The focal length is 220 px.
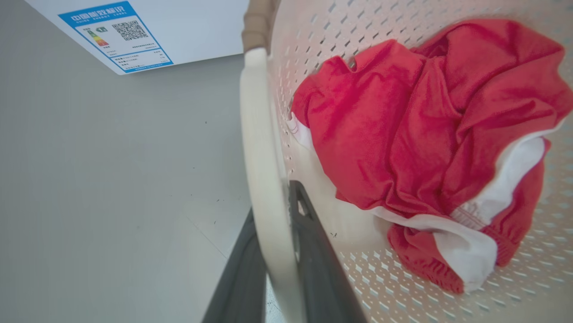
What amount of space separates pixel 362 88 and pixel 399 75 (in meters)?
0.031

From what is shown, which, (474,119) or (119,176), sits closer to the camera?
(474,119)

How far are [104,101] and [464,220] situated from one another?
0.332 m

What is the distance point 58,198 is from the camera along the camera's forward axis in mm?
205

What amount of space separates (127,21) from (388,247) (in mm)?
322

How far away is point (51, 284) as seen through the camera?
0.206m

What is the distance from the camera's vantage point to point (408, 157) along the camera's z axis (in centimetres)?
18.6

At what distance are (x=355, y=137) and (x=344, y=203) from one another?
67 millimetres

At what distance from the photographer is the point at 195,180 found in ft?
0.713

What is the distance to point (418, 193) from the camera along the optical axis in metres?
0.180

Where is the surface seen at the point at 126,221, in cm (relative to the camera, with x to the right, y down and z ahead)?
(-15.6, 6.7, 21.3)

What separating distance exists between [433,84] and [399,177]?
0.258ft

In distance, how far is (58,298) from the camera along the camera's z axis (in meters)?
0.207

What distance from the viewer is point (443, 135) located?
169 millimetres

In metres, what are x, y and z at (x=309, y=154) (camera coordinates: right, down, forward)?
(0.024, 0.000, 0.213)

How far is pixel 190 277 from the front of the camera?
0.222 m

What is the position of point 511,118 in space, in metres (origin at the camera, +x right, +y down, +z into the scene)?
(0.159, -0.025, 0.146)

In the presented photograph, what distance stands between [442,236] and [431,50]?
14.9 cm

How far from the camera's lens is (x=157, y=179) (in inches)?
8.41

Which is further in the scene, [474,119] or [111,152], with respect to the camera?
[111,152]

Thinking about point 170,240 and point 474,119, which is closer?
point 474,119
